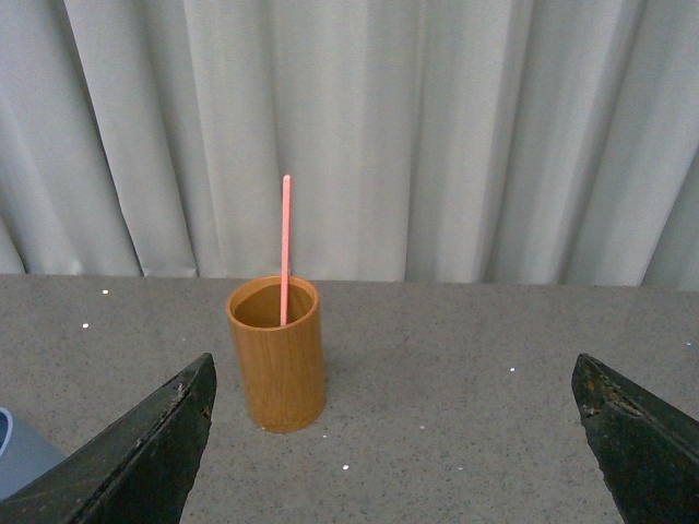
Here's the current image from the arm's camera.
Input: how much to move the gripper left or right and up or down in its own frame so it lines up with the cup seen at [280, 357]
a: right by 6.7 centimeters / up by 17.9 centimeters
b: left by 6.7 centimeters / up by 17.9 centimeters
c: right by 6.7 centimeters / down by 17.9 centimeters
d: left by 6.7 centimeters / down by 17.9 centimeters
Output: d
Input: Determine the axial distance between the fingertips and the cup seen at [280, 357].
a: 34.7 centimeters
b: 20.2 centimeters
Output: b
